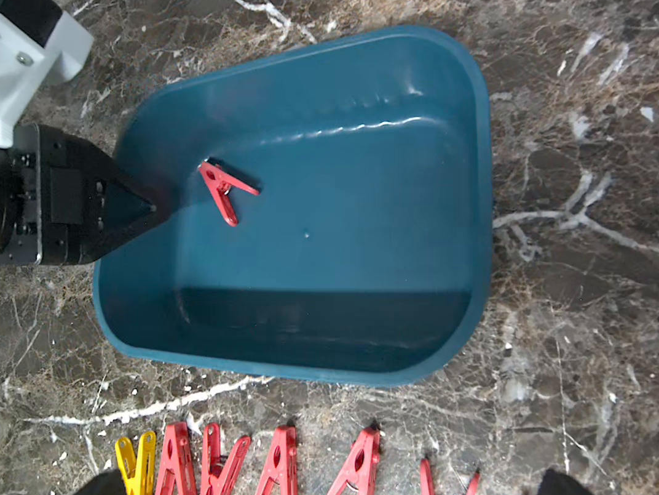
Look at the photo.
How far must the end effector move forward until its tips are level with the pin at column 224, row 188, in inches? ~9.2 inches.
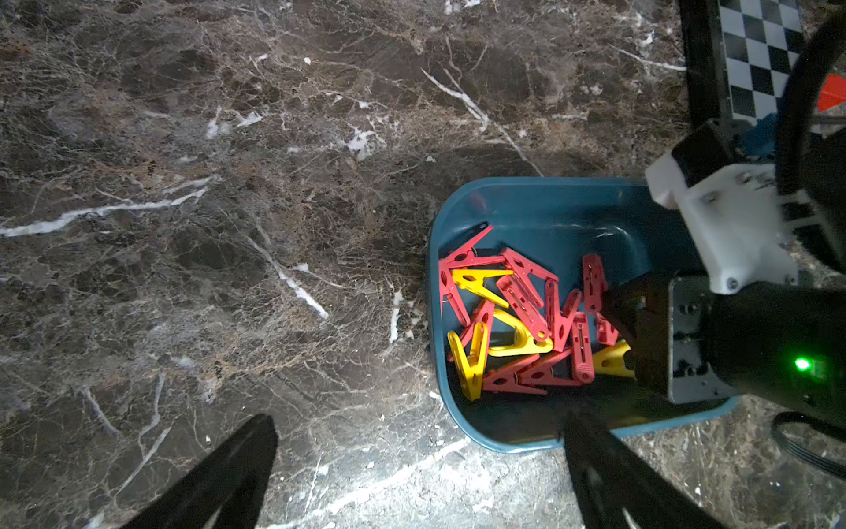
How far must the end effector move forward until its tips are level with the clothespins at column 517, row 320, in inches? ~5.2 inches.
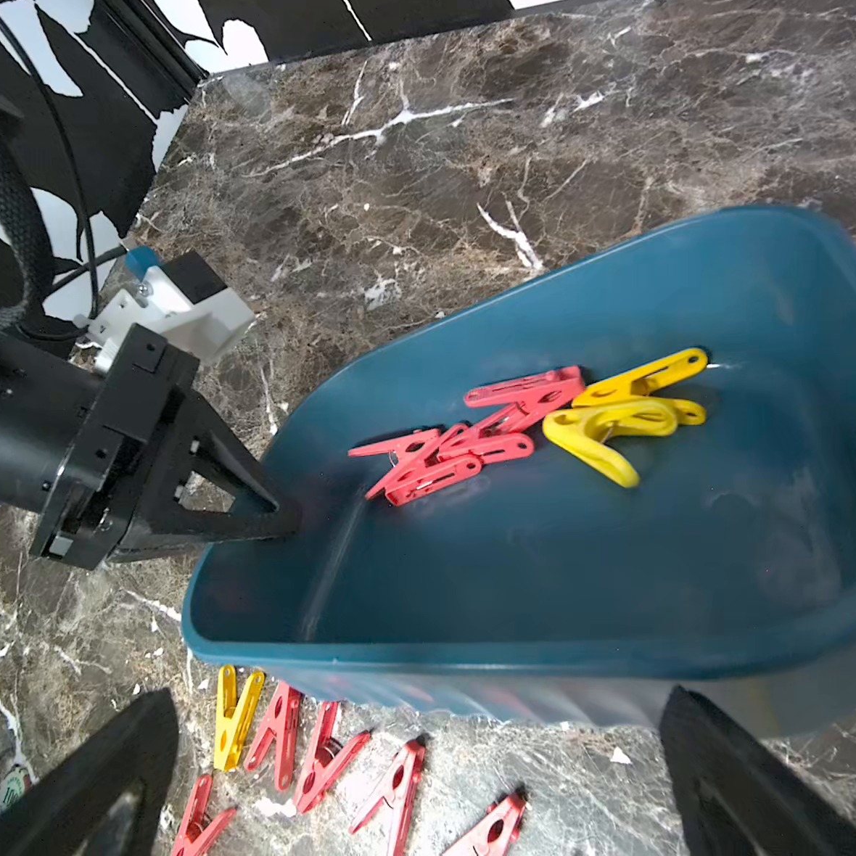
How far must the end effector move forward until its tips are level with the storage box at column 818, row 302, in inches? ~3.5 inches.
